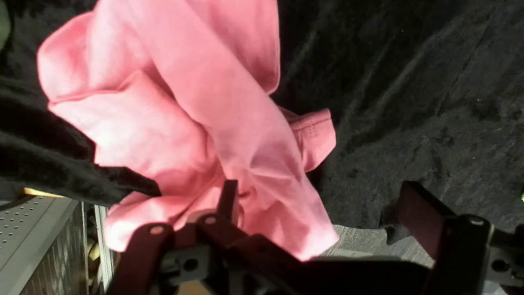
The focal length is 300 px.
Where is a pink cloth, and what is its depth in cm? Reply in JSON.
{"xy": [159, 68], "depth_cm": 14.9}
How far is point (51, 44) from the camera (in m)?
0.155
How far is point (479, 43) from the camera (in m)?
0.192
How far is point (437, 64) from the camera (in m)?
0.197
